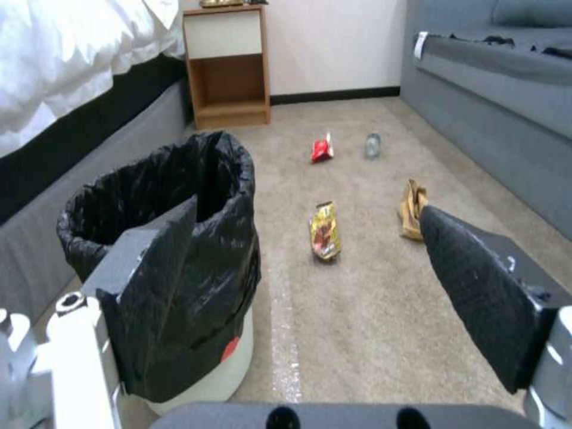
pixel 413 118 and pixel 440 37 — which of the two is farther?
pixel 413 118

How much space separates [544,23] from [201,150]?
1.49 metres

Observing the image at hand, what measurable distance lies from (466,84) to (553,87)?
0.39 metres

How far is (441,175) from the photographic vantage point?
1.02m

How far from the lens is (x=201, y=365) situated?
371mm

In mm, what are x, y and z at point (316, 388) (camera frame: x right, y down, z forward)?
(52, 218, 484)

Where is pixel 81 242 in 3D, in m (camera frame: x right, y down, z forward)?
(-0.221, 0.023, 0.314)

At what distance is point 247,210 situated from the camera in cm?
38.2

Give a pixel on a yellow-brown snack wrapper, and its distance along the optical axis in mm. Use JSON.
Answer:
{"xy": [324, 232], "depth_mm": 783}

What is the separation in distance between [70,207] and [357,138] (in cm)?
115.6

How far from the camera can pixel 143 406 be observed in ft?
1.57

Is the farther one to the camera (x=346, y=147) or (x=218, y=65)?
(x=218, y=65)

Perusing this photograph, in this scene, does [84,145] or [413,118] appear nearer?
[84,145]

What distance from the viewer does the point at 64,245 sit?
0.33 meters

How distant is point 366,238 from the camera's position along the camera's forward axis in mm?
777

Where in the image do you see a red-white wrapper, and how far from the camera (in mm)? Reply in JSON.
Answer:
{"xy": [320, 148], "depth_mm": 1155}

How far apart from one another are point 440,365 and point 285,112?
140.2 centimetres

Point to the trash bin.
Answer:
[233, 179]

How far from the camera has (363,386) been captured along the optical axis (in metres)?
0.48

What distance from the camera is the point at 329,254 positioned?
71.6cm
